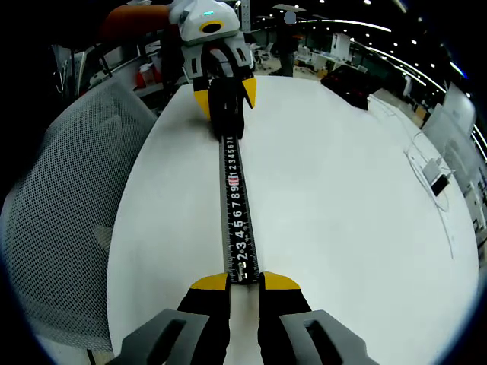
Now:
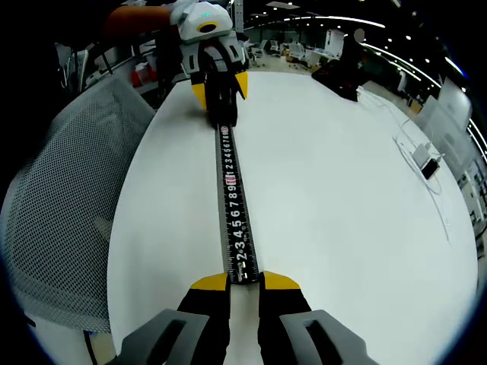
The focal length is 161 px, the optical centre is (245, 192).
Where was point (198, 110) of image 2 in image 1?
[202, 118]
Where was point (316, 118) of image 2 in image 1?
[327, 129]
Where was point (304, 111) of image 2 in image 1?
[314, 121]
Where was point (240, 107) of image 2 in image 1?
[246, 117]
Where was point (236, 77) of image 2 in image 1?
[243, 84]
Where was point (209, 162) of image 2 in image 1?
[212, 178]
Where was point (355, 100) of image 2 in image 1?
[365, 109]
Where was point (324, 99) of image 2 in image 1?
[334, 107]
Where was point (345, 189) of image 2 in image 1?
[356, 211]
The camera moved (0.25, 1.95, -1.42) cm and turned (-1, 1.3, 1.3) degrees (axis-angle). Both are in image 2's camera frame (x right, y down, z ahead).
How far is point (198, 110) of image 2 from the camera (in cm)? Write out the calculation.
In image 1: (202, 118)
Lens distortion: too large to triangulate
Estimated depth ≈ 27.2 cm
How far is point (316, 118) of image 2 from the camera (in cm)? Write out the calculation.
In image 1: (327, 129)
Lens distortion: too large to triangulate
Estimated depth ≈ 24.6 cm
